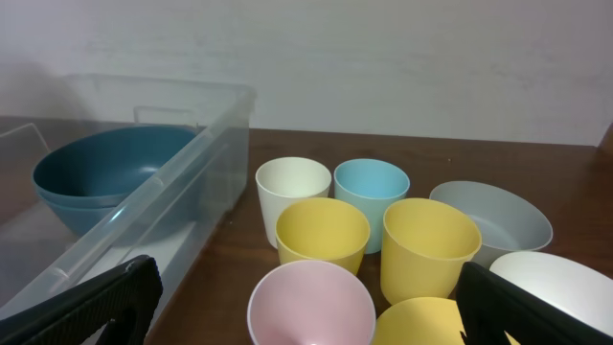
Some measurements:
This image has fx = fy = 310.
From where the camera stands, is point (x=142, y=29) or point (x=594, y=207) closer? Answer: point (x=594, y=207)
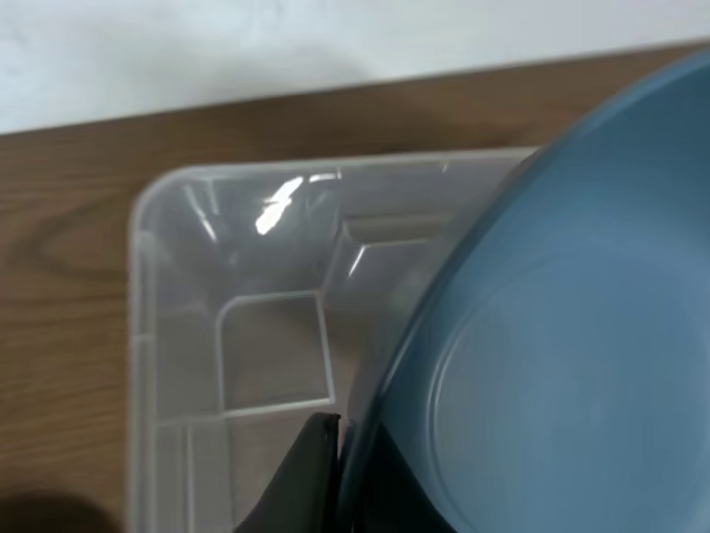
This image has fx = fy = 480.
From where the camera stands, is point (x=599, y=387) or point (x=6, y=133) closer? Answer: point (x=599, y=387)
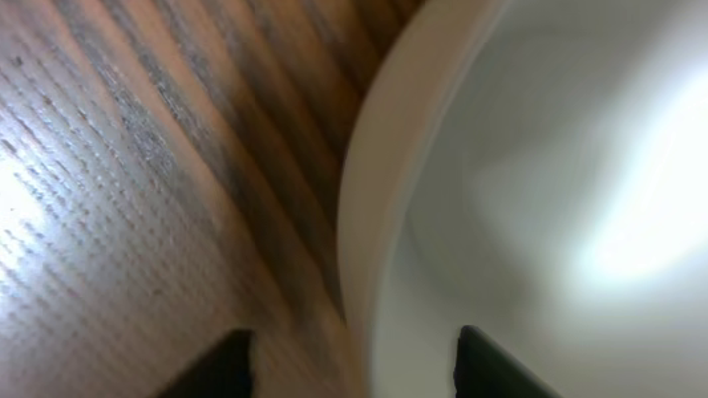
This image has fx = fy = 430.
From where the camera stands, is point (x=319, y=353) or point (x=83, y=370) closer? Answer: point (x=83, y=370)
